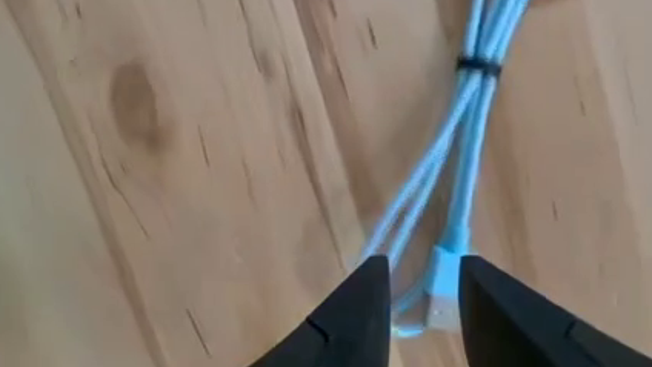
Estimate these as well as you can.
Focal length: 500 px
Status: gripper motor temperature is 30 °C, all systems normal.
What's the distance from my viewpoint to the white plug located at (x=442, y=281)? -> 16.1 cm
Depth of point (x=400, y=338) from the viewer? -> 17.7 cm
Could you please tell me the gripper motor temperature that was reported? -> The reported gripper motor temperature is 30 °C.
What is the true 3D distance from point (x=582, y=142) to the white plug located at (x=442, y=281)? -> 6.5 cm
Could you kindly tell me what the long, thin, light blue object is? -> A USB cable
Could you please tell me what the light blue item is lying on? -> The light blue item is lying on a wooden surface.
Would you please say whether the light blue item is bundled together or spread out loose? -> It is bundled together with a black tie.
